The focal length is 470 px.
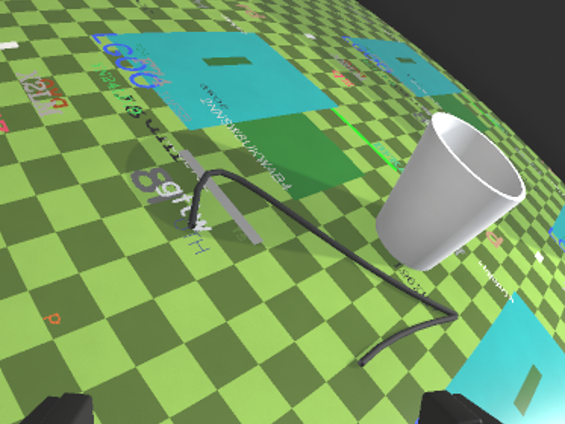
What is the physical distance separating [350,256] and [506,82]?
50.9cm

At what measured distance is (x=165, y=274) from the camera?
0.204m

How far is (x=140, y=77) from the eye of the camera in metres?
0.302

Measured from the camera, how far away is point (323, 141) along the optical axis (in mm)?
347

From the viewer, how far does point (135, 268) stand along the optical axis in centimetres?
19.8

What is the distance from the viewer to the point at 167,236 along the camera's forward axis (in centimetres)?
21.9

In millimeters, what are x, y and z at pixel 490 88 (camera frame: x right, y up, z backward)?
(314, 181, -643)

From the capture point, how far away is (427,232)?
26.6 cm

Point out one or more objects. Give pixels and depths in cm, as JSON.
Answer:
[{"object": "cup", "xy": [447, 194], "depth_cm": 24.7}]

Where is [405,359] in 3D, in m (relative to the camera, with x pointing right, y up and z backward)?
(0.066, -0.077, -0.234)

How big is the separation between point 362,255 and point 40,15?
294 mm

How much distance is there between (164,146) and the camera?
26.3 centimetres

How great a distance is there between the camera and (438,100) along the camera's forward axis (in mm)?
552
